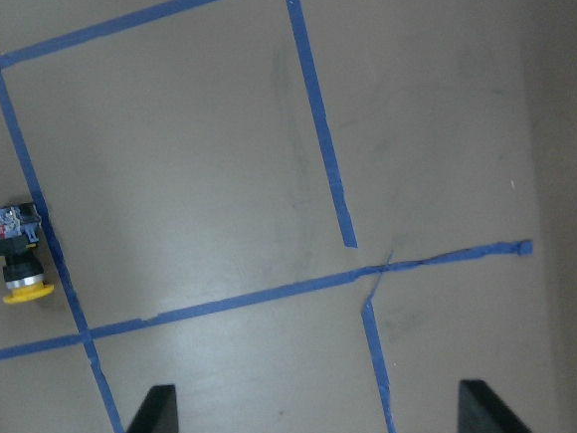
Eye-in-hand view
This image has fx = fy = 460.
Tell me the distance between the spot at (26,24) and the spot at (100,40). [mm] Roughly is fine. -> About 62 mm
distance from the spot at (395,363) to the spot at (386,133) (mm)? Roughly is fine. -> About 188 mm
Let me know whether the spot at (26,24) is farther from the camera than 230 mm. Reply YES or NO. -> YES
Depth of the spot at (100,40) from the viewer (mm)? Roughly is fine. -> About 356 mm
